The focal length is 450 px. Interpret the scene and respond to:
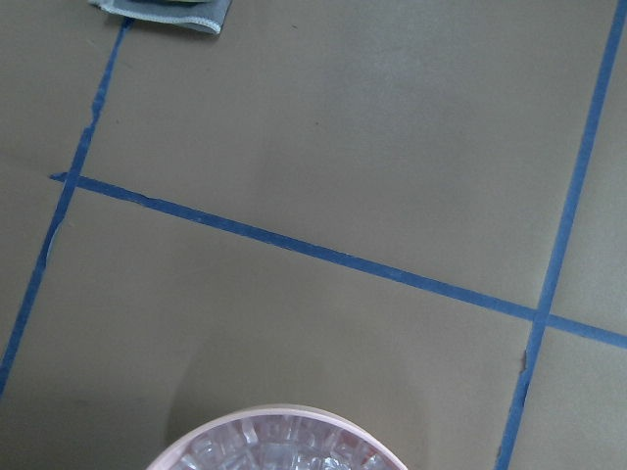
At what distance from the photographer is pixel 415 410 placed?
1.182ft

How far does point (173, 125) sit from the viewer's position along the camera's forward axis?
38.4cm

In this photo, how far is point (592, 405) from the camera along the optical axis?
357 millimetres

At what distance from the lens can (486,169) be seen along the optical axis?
375mm

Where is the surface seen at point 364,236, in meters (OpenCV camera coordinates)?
(0.041, 0.002, 0.373)

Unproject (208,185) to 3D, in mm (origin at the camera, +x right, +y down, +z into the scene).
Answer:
(-89, -40, 379)

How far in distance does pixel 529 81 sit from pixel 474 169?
0.293 ft

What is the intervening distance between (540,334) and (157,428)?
0.316m

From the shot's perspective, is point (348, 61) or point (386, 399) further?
point (348, 61)

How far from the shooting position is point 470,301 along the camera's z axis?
0.366 meters

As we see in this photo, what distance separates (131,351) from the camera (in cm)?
37.0

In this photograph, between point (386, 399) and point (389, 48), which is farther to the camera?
point (389, 48)

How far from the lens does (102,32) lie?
0.393 meters

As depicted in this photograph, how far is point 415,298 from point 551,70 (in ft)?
0.731

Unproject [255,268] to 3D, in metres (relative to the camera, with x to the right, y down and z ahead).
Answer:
(-0.049, 0.029, 0.373)

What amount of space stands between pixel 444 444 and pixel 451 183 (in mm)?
209

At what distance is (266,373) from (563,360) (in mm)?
238

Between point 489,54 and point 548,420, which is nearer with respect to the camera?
point 548,420

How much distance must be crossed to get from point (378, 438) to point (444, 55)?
0.320m

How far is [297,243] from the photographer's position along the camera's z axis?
1.226 ft

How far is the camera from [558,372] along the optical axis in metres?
0.360
